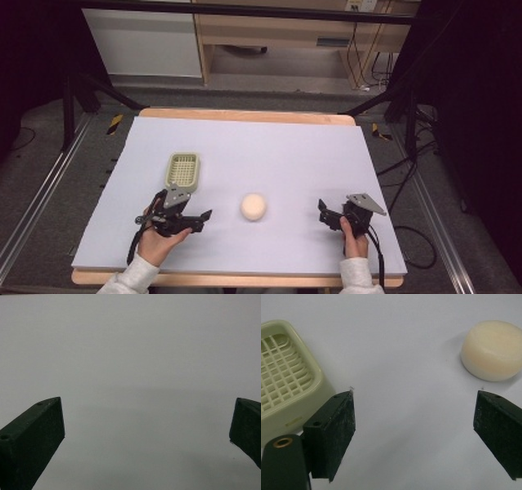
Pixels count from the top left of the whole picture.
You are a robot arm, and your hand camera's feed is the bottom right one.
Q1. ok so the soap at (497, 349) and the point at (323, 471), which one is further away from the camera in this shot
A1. the soap at (497, 349)

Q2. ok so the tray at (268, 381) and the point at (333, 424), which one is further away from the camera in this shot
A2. the tray at (268, 381)

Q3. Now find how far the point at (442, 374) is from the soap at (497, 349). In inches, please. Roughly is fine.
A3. 2 in

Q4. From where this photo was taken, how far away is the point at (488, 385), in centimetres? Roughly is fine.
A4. 18 cm

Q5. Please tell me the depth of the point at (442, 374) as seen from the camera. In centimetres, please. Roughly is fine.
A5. 19 cm

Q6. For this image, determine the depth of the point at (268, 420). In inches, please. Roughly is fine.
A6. 5 in

